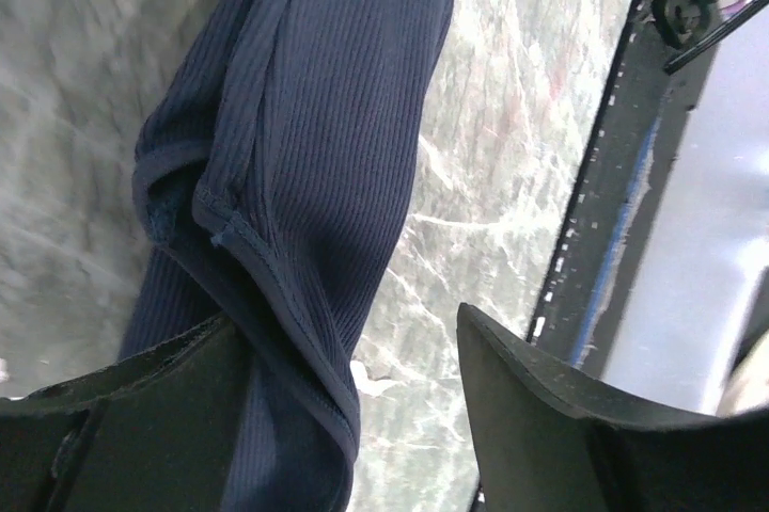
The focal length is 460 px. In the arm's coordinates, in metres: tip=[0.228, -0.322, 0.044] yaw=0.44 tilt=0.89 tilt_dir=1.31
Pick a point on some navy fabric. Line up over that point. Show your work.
Navy fabric: at (299, 181)
Spot straight below the gripper: (337, 302)
Gap right in the image ~ -0.014 m
Gap up in the image ~ 0.042 m
Image right, in the arm's axes = (cos(yaw), sin(yaw)) = (cos(0.44), sin(0.44)) = (0.905, 0.426)
Image up, in the arm's axes = (-sin(yaw), cos(yaw)) = (-0.426, 0.905)
Move = gap right * image right + gap up * image up = -0.014 * (0.905, 0.426) + 0.042 * (-0.426, 0.905) = (-0.031, 0.032) m
New position = tip + move = (0.228, -0.322) + (-0.031, 0.032) = (0.197, -0.290) m
Length of the move = sqrt((-0.031)**2 + 0.032**2) = 0.045 m
Lined up already (within 0.02 m)? 0.045 >= 0.02, so no
